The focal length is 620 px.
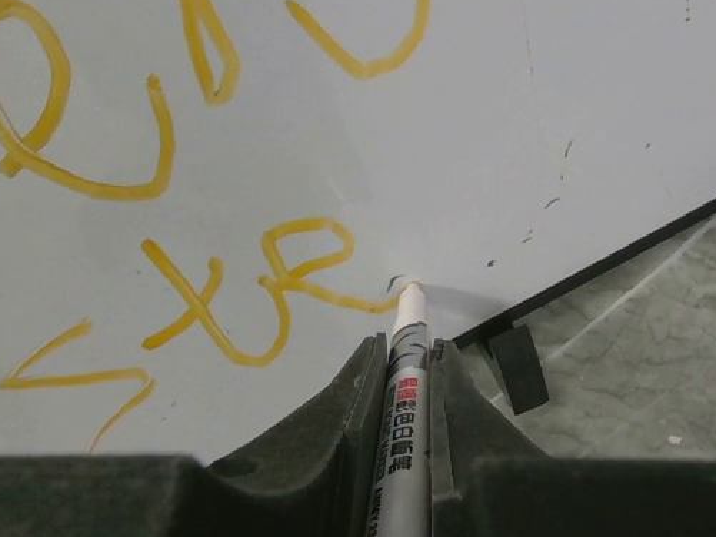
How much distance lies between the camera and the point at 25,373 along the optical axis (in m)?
0.178

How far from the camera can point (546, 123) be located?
166mm

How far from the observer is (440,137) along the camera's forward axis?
0.162 metres

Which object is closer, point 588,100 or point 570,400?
point 588,100

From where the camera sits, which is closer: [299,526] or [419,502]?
[299,526]

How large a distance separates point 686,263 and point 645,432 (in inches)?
2.49

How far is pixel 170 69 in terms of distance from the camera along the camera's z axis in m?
0.141

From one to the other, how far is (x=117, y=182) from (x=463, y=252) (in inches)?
3.72

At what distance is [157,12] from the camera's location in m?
0.134

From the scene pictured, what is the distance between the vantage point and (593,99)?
0.164 meters

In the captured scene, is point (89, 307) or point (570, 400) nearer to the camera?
point (89, 307)

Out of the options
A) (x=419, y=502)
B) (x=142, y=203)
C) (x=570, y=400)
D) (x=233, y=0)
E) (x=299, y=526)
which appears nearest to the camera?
(x=299, y=526)

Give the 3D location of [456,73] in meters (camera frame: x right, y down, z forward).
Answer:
(0.025, -0.049, 0.154)

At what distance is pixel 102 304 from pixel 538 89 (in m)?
0.128

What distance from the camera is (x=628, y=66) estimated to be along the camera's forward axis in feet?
0.527

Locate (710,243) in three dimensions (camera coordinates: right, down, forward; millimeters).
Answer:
(130, -9, 214)

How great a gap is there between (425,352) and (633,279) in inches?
4.67

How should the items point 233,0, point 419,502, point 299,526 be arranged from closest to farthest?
point 299,526 < point 419,502 < point 233,0

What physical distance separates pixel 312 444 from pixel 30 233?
0.105 m

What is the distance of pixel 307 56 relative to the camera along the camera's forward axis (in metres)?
0.145

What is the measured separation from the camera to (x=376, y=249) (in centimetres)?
17.8

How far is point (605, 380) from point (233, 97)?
15.6 cm

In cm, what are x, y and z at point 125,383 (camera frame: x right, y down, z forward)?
(-6.6, 3.3, 18.7)
